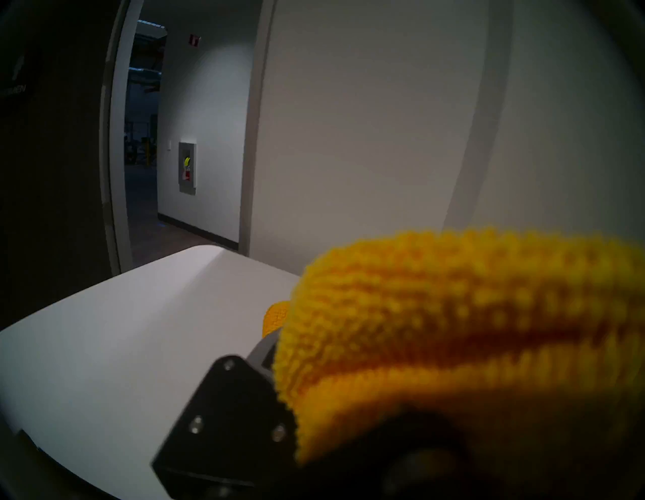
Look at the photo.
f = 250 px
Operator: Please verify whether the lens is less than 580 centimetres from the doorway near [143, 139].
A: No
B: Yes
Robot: B
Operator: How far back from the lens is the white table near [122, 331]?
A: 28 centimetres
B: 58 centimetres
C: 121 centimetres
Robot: A
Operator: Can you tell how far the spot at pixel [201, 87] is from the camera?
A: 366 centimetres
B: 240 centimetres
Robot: B
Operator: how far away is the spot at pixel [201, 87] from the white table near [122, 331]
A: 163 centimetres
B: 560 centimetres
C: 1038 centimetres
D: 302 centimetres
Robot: D
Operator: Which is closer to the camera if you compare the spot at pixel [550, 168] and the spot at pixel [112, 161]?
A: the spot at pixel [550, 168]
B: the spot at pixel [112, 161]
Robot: A
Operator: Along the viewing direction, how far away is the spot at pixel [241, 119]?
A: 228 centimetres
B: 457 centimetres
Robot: A
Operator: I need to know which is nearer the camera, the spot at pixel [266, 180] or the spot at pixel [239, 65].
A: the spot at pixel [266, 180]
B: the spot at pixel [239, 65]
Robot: A
